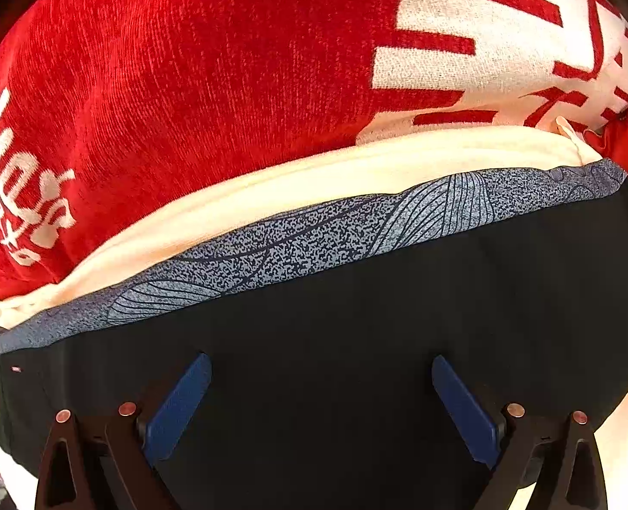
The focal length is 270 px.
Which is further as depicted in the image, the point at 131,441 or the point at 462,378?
the point at 462,378

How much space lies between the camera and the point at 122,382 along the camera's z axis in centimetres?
12.2

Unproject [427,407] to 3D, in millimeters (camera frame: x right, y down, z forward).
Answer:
(50, 67, 96)

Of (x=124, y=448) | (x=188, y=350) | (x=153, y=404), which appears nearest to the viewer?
(x=124, y=448)

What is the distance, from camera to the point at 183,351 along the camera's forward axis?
0.127 m

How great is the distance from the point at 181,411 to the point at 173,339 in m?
0.065

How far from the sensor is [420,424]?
9.3 cm

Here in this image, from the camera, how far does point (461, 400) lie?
2.76 inches

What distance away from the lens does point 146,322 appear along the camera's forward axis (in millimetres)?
138

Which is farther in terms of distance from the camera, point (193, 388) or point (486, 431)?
point (193, 388)

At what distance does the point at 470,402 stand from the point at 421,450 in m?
0.044

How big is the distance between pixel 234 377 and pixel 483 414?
0.109m

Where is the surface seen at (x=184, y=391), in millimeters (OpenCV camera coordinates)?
(-48, 50, 81)

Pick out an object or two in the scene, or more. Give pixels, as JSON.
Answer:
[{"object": "red blanket", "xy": [197, 112]}]

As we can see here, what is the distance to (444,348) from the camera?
109mm

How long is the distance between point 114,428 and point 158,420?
0.051ft

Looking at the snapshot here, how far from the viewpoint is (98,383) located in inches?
4.87

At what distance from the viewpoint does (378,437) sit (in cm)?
9.2
